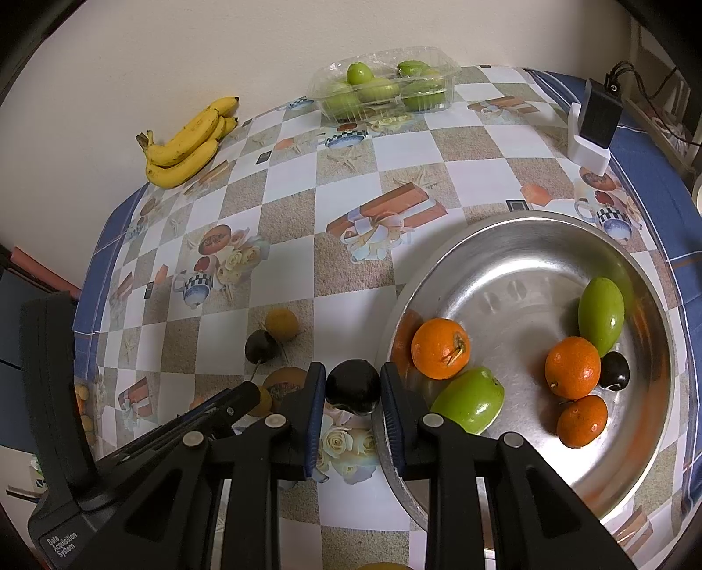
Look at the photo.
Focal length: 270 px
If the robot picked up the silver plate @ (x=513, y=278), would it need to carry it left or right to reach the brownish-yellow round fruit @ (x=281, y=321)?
left
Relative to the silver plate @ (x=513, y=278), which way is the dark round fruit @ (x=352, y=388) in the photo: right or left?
left
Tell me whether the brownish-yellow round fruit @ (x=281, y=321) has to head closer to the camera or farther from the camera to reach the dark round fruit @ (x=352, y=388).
closer
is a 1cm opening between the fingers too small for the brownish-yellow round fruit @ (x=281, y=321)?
yep
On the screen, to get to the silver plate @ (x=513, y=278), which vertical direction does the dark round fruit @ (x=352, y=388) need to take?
up
